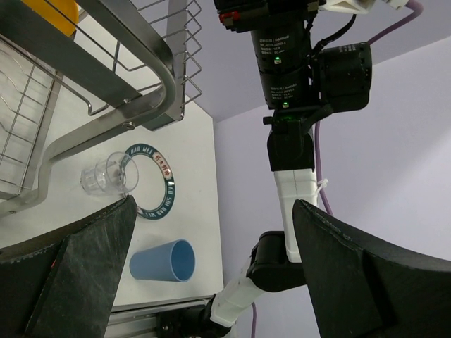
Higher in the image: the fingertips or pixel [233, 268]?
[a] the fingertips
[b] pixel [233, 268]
a
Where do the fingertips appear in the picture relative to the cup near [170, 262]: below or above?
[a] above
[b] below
a
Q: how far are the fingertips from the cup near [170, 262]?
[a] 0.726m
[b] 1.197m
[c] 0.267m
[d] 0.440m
d
